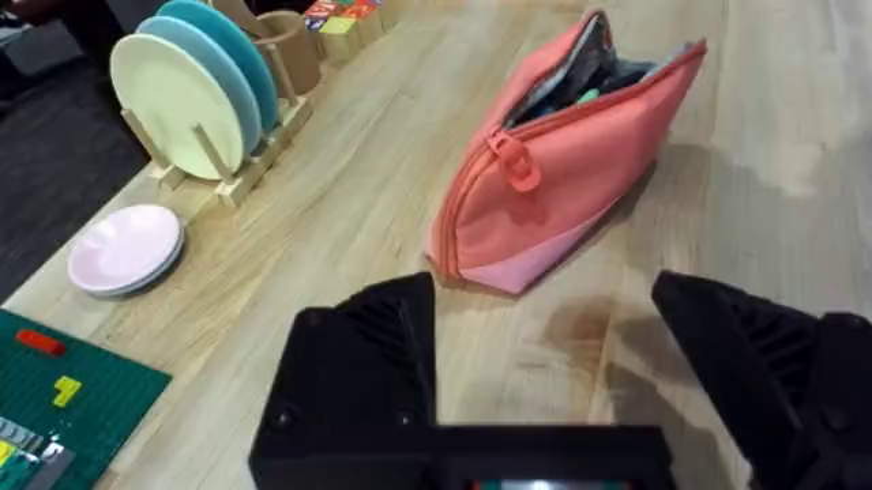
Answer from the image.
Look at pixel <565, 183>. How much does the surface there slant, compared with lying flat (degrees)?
72°
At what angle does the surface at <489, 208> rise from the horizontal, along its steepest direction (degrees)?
79°
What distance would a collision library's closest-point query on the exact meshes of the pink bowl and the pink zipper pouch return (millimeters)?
190 millimeters
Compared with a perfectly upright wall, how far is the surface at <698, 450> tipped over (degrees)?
90°
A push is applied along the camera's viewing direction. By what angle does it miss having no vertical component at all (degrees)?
51°
